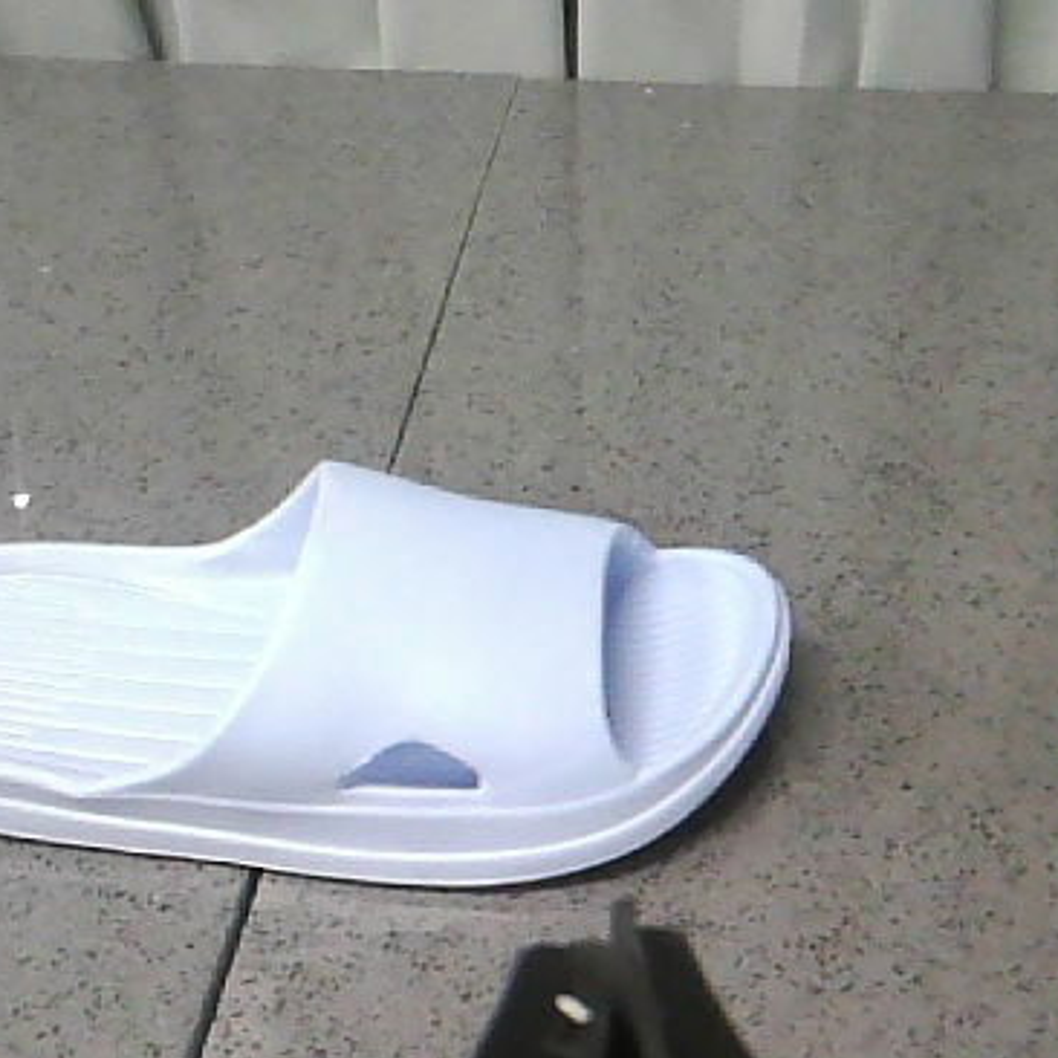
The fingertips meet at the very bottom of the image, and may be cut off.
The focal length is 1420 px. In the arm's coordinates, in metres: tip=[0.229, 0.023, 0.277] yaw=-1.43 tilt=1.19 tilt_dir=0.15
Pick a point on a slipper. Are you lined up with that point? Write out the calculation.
Slipper: pixel (409, 680)
Spot straight below the gripper: below the image
Gap right in the image ≈ -0.047 m
Gap up in the image ≈ 0.170 m
Image right, in the arm's axes = (cos(yaw), sin(yaw)) = (cos(-1.43), sin(-1.43)) = (0.140, -0.990)
Image up, in the arm's axes = (-sin(yaw), cos(yaw)) = (0.990, 0.140)
Move = gap right × image right + gap up × image up = -0.047 × (0.140, -0.990) + 0.170 × (0.990, 0.140) = (0.162, 0.070) m
New position = tip + move = (0.229, 0.023) + (0.162, 0.070) = (0.391, 0.093) m
Length of the move = √(0.162² + 0.070²) = 0.176 m
Lined up (within 0.02 m)? 0.176 ≥ 0.02, so no
